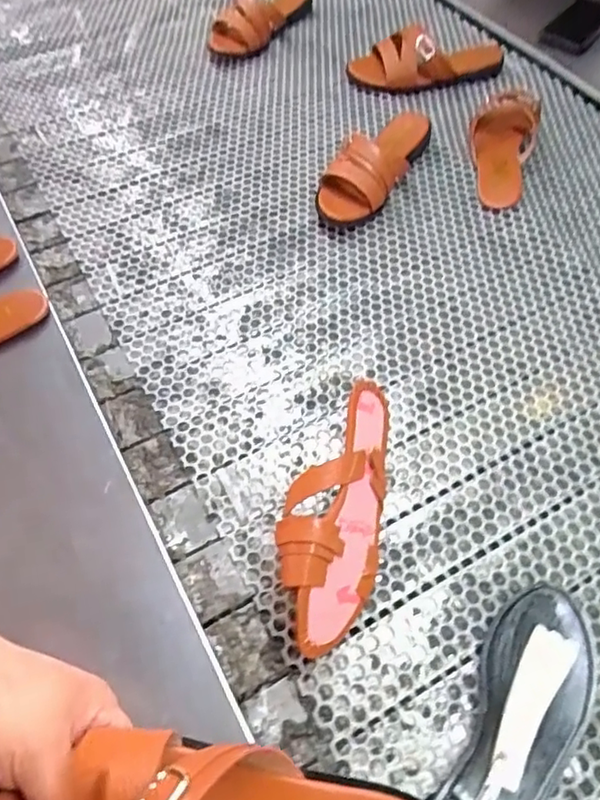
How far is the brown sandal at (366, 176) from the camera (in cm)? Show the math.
Opposite edges: (414, 111), (330, 226)
True span: about 18.5 cm
Apparent span = sqrt((414 - 330)^2 + (226 - 111)^2) = 142 px
Focal length: about 590 px
Distance from the camera = focal length * true span / apparent span = 590 * 18.5 / 142 = 76.9 cm
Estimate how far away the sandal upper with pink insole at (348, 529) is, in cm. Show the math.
Opposite edges: (355, 382), (329, 652)
True span: about 23.9 cm
Apparent span = sqrt((355 - 329)^2 + (652 - 382)^2) = 271 px
Distance from the camera = focal length * true span / apparent span = 590 * 23.9 / 271 = 52.0 cm
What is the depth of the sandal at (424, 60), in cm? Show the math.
Opposite edges: (346, 74), (498, 44)
True span: about 24.0 cm
Apparent span = sqrt((498 - 346)^2 + (74 - 44)^2) = 155 px
Distance from the camera = focal length * true span / apparent span = 590 * 24.0 / 155 = 91.4 cm
